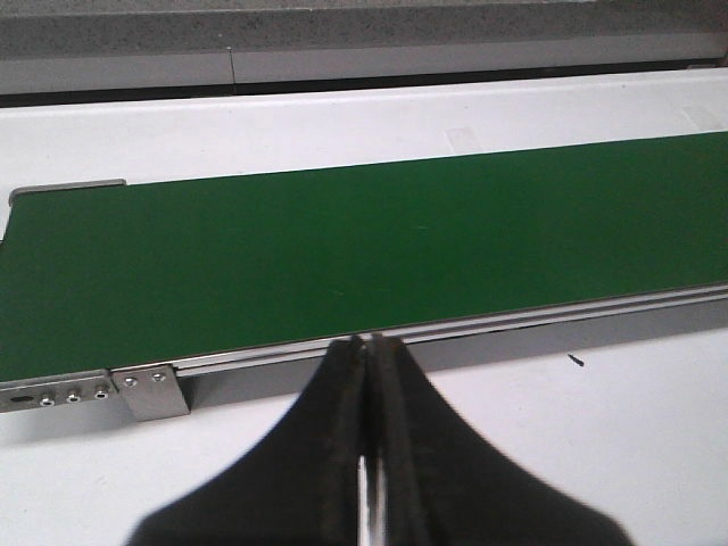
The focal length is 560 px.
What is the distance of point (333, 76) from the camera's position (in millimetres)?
602

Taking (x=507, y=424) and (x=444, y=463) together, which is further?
(x=507, y=424)

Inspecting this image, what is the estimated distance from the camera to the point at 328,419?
0.082 meters

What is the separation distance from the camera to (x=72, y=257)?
0.364 meters

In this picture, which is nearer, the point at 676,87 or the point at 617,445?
the point at 617,445

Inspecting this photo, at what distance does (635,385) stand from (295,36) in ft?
1.401

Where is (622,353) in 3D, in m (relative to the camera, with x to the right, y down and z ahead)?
(0.195, 0.080, 0.425)

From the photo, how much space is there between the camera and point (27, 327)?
1.086 feet

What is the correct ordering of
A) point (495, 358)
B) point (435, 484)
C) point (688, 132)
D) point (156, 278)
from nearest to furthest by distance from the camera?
1. point (435, 484)
2. point (156, 278)
3. point (495, 358)
4. point (688, 132)

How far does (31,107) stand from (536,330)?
0.518m

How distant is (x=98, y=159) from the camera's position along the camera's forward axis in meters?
0.516

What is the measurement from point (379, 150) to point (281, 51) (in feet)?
0.462

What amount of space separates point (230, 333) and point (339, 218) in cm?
11.6

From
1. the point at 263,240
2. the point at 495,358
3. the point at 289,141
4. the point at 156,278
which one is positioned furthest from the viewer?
the point at 289,141

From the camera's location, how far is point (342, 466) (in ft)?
0.232

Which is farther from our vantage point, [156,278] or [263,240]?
[263,240]

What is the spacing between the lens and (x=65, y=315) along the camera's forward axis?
0.337 m

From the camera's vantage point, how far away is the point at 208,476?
13.80 inches

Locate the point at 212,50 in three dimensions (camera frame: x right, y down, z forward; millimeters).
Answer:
(-149, -192, 546)

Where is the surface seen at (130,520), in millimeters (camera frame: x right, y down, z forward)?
(-139, 162, 334)

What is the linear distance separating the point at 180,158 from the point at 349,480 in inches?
19.59

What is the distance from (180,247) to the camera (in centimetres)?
37.6

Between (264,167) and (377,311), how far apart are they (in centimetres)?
23.1
